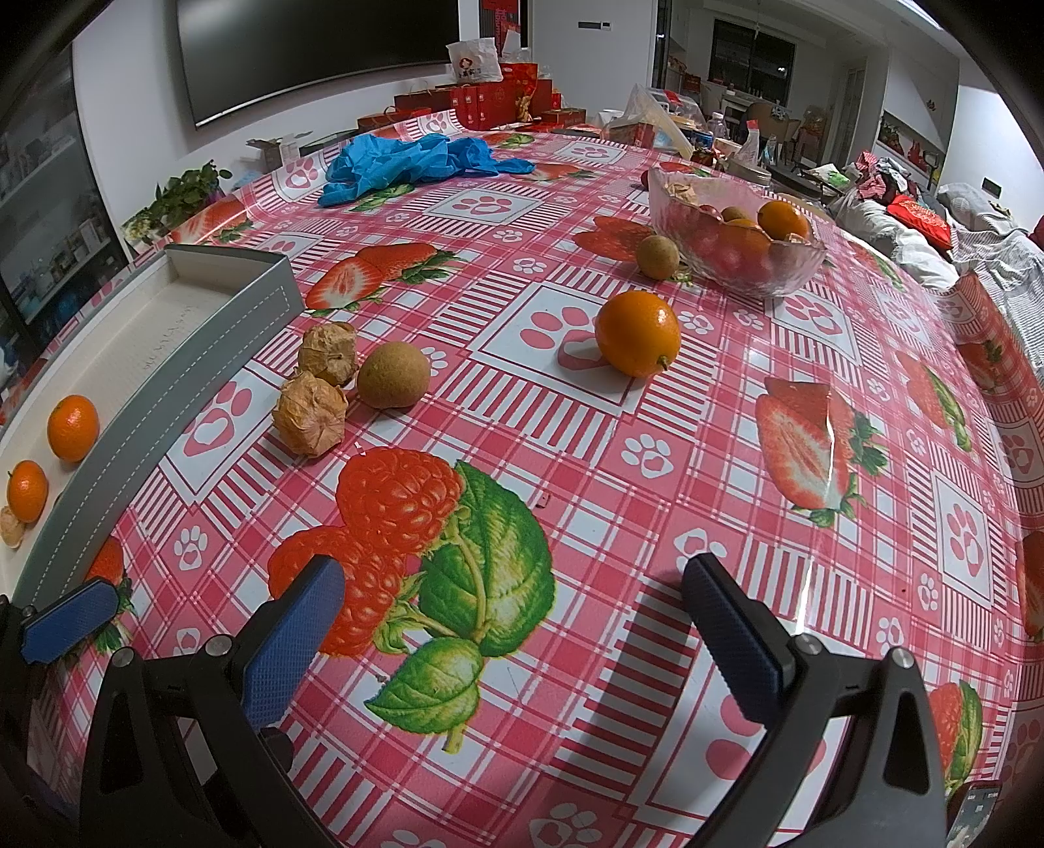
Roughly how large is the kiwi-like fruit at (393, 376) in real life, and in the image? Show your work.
Actual size ≈ 2.4 cm
Endpoints: (393, 341), (393, 408)
Size in the image = 408 - 341 = 67 px
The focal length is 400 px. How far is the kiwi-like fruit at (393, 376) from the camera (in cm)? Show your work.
Depth = focal length × actual size / size in the image = 400 × 2.4 / 67 = 14.3 cm
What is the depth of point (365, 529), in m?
0.121
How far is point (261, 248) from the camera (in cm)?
25.7
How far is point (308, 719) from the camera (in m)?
0.084
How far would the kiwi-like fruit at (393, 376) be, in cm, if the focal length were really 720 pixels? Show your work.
Depth = focal length × actual size / size in the image = 720 × 2.4 / 67 = 25.8 cm
